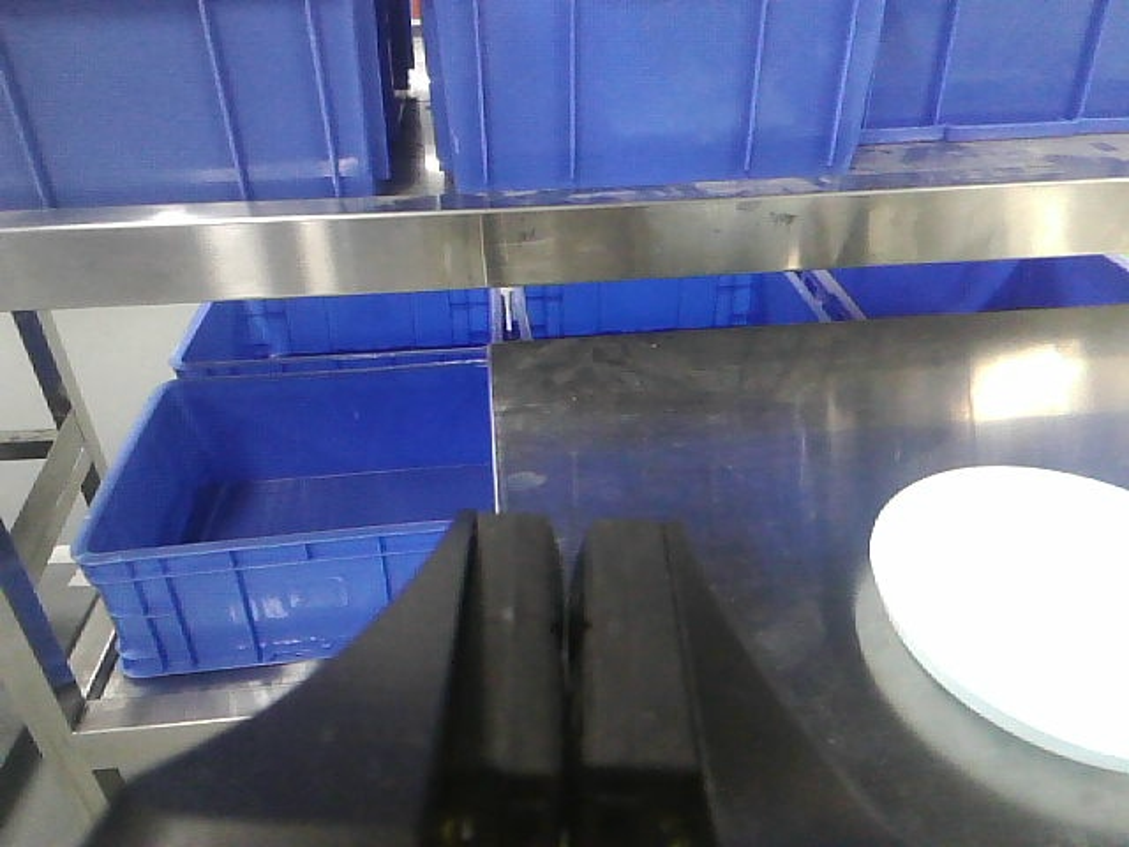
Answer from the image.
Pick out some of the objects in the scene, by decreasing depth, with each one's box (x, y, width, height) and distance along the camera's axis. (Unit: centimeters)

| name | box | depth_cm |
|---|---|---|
| blue plastic bin | [171, 289, 319, 89] | 145.3 |
| blue plastic bin | [522, 274, 298, 65] | 137.3 |
| blue plastic bin | [76, 364, 418, 314] | 113.9 |
| metal shelf rack | [0, 311, 106, 504] | 79.4 |
| blue plastic bin | [864, 0, 265, 143] | 74.0 |
| metal shelf rack | [0, 104, 1129, 711] | 61.9 |
| blue plastic bin | [423, 0, 461, 191] | 61.8 |
| blue plastic bin | [0, 0, 395, 208] | 58.1 |
| white plate | [870, 466, 259, 307] | 42.6 |

